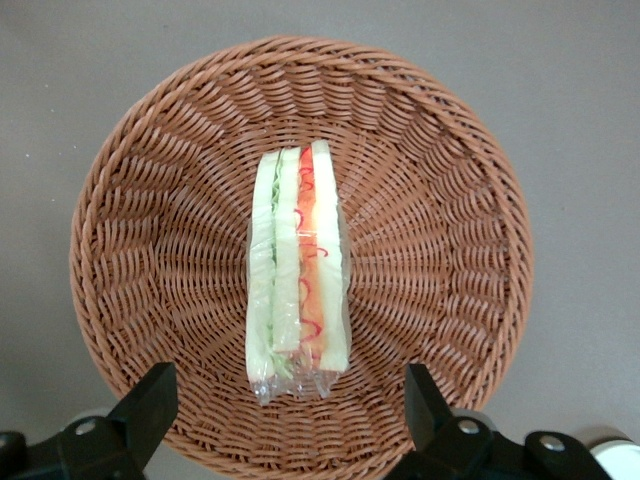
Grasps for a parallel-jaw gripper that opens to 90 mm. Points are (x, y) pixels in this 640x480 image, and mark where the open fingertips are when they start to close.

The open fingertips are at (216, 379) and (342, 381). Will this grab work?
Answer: No

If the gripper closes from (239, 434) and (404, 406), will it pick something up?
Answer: No

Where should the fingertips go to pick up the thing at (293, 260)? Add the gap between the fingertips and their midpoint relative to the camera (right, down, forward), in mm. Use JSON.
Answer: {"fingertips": [[234, 298], [361, 280]], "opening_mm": 66, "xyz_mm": [-13, 22, 199]}

